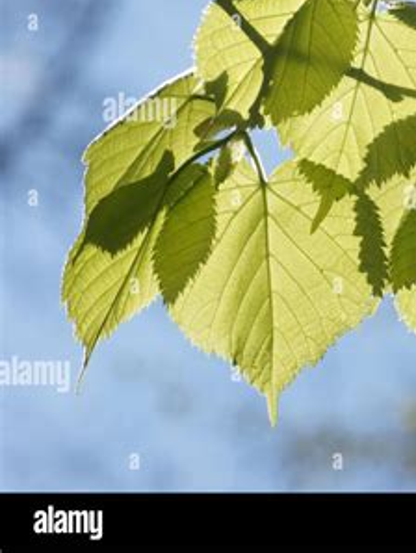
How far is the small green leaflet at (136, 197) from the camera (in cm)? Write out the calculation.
Opposite edges: (175, 77), (83, 365)
Real size ≈ 7.2 cm
Size in pixels = √((175 - 83)² + (365 - 77)²) = 302 px
Focal length ≈ 4600 px
Distance = focal length × real size / size in pixels = 4600 × 7.2 / 302 = 109.7 cm
